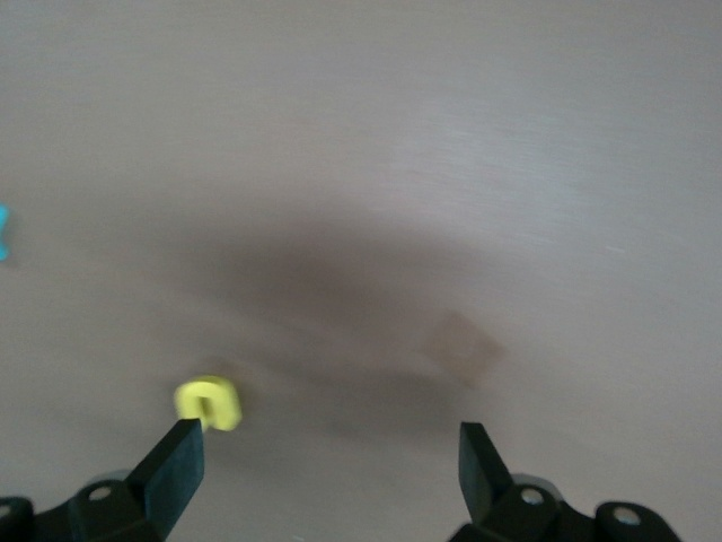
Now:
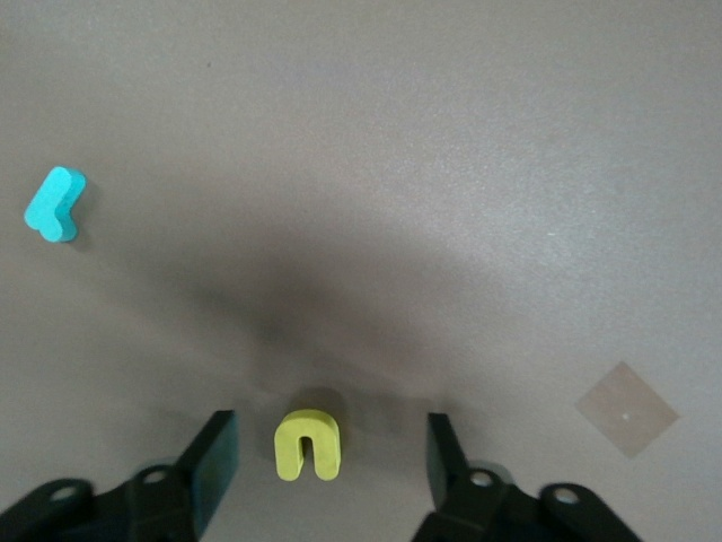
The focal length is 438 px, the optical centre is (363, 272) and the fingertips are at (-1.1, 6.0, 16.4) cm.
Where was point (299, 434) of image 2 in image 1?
[197, 394]
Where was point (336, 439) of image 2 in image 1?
[231, 397]
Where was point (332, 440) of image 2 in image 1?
[223, 397]
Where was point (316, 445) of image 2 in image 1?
[212, 402]
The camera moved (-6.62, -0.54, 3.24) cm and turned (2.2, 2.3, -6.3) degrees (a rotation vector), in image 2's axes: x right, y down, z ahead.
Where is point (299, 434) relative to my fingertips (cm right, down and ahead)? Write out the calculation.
In image 1: (197, 394)
Lens distortion: small
Without the rotation = (197, 394) rotated by (-2.2, -2.3, 6.3) degrees = (161, 394)
Parallax in x = 161 − 299 = -138 px
Pixels from centre = 161 − 363 = -202 px
Depth = (focal length × move right − pixels from centre × move ahead) / parallax = (438 × (-6.62) − (-202) × 3.24) / (-138) = (-2899.56 − (-654.48)) / (-138) = -2245.08 / (-138) = 16.3 cm
Right of the camera = (x − centre x) × depth / focal length = (299 − 363) × 16.3 / 438 = -2.4 cm
Down from the camera = (y − centre y) × depth / focal length = (434 − 272) × 16.3 / 438 = 6.0 cm
From the fingertips = (right, down, depth) − fingertips = (-2.4, 6.0, 16.3) − (-1.1, 6.0, 16.4) = (-1.3, 0.0, -0.1) cm
Is that point where the fingertips would close? yes
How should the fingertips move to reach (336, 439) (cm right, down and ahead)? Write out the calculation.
In image 1: (231, 397)
Lens distortion: small
Without the rotation = (231, 397) rotated by (-2.2, -2.3, 6.3) degrees = (196, 401)
Parallax in x = 196 − 336 = -140 px
Pixels from centre = 196 − 363 = -167 px
Depth = (focal length × move right − pixels from centre × move ahead) / parallax = (438 × (-6.62) − (-167) × 3.24) / (-140) = (-2899.56 − (-541.08)) / (-140) = -2358.48 / (-140) = 16.8 cm
Right of the camera = (x − centre x) × depth / focal length = (336 − 363) × 16.8 / 438 = -1.0 cm
Down from the camera = (y − centre y) × depth / focal length = (439 − 272) × 16.8 / 438 = 6.4 cm
From the fingertips = (right, down, depth) − fingertips = (-1.0, 6.4, 16.8) − (-1.1, 6.0, 16.4) = (0.1, 0.4, 0.4) cm
Is that point where the fingertips would close? yes
